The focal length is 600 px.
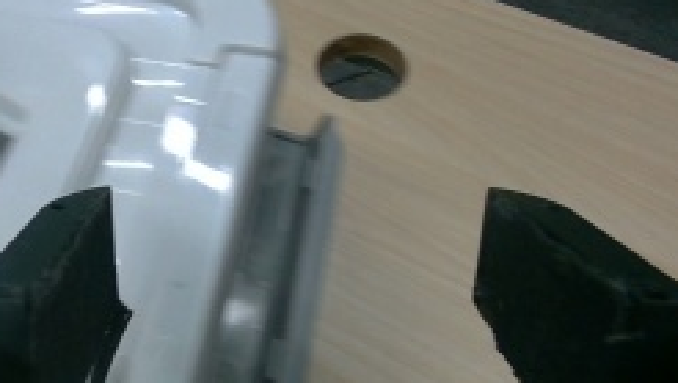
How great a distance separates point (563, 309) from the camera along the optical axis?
0.265 ft

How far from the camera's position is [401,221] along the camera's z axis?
0.29 m

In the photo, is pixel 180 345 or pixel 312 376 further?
pixel 312 376

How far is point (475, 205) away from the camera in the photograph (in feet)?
0.97

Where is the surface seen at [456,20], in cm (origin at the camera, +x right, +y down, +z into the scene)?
(6.6, -9.9, 36.1)

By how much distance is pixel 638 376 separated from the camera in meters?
0.07

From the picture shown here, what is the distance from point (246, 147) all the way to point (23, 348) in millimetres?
94

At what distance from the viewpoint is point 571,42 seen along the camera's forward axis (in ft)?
1.18

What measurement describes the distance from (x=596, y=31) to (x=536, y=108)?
1.05 m

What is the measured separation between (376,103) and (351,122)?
0.02 meters

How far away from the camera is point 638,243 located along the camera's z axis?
293 millimetres

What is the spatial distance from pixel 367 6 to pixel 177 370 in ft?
0.93

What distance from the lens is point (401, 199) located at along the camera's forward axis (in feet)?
0.96

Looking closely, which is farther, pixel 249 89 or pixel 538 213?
pixel 249 89

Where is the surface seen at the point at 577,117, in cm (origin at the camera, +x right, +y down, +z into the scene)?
(12.0, -3.8, 32.9)

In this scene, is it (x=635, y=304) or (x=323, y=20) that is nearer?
(x=635, y=304)

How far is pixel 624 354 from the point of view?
0.07 metres

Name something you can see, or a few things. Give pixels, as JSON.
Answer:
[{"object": "grey side latch", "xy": [282, 285]}]
